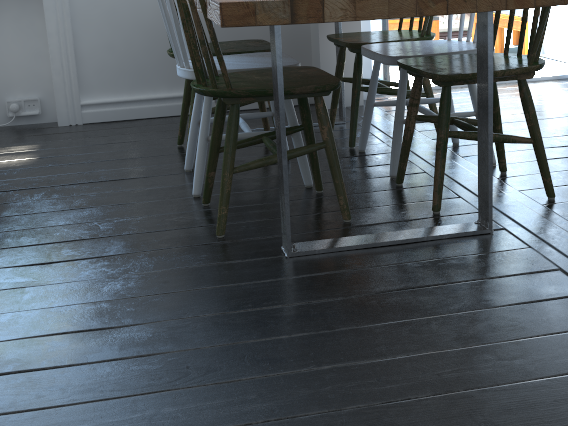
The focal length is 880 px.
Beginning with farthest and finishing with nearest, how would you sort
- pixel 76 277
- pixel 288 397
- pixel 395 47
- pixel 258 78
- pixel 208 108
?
pixel 395 47
pixel 208 108
pixel 258 78
pixel 76 277
pixel 288 397

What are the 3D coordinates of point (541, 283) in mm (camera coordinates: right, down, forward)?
(642, 176, 2188)

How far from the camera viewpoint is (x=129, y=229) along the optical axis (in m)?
2.80

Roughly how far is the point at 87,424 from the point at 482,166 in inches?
54.7

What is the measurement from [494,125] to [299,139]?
0.69 m

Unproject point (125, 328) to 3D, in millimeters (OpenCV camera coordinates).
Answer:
(-369, 268, 2082)

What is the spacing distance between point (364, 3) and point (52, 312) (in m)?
1.09

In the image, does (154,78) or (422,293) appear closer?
(422,293)

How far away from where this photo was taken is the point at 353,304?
213 centimetres

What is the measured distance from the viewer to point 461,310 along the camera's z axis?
2061mm

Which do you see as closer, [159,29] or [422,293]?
[422,293]

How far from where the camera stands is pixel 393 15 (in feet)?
7.32

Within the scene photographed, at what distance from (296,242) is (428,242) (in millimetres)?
384

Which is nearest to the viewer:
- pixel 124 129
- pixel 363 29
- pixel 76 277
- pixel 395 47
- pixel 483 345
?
pixel 483 345

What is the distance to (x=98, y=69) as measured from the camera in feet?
14.7

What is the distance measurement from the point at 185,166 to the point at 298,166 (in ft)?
1.45

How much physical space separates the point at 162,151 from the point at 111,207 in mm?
828

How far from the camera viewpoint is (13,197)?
3.25 metres

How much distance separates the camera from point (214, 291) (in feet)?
7.43

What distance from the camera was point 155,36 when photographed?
14.8 feet

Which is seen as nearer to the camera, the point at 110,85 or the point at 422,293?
the point at 422,293

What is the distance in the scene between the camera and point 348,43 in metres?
3.57

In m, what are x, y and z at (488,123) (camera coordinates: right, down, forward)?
(0.58, -0.25, 2.47)
